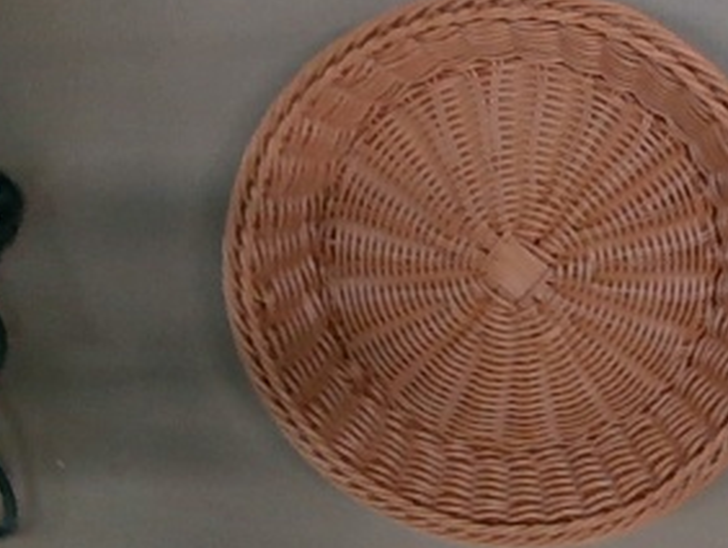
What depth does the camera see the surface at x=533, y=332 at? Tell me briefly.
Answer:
From the viewpoint of this photo, the surface at x=533, y=332 is 550 millimetres away.
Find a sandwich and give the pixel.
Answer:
No sandwich in view, so I can't say.
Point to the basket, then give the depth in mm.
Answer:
x=517, y=267, 542 millimetres
